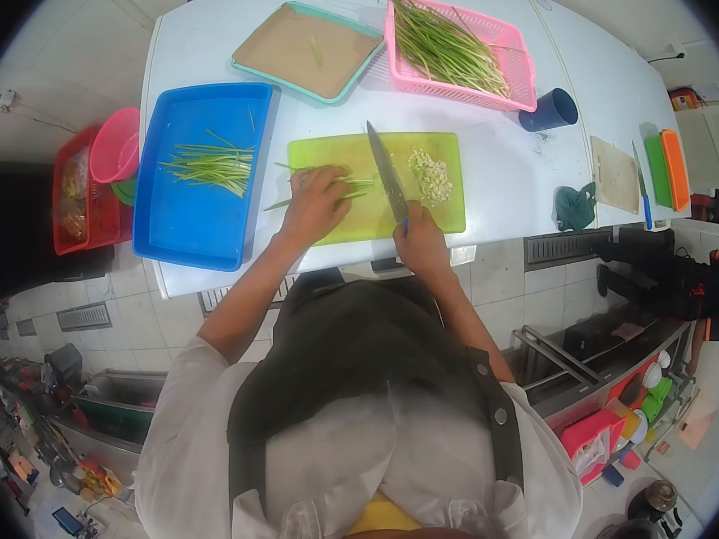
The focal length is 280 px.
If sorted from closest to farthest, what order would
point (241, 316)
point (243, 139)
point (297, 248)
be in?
point (241, 316) → point (297, 248) → point (243, 139)

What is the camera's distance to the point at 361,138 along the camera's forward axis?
1.580 feet

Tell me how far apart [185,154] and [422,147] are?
484mm

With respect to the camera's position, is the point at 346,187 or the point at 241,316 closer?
the point at 241,316

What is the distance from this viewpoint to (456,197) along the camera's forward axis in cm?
50.9

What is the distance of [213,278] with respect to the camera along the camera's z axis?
0.505 meters

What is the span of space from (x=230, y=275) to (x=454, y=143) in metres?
0.516

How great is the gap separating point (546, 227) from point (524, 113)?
0.280m

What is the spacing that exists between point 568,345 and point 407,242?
2062 mm

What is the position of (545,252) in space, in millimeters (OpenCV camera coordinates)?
(1299, -133, 1608)

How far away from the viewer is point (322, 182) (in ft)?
1.366

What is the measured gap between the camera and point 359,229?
1.687 ft

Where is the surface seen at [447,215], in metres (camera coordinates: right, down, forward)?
(0.171, -0.106, 0.514)

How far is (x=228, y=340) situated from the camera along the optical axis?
0.378 m

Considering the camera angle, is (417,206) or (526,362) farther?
(526,362)

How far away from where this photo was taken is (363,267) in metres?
0.553

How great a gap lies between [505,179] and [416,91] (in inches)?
10.54

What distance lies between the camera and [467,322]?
398 mm

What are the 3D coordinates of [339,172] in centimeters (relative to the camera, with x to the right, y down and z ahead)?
(-3.4, -16.5, 44.9)

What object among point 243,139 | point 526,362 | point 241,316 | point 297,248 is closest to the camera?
point 241,316

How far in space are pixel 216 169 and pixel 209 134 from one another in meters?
0.089

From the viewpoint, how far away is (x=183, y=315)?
5.192ft
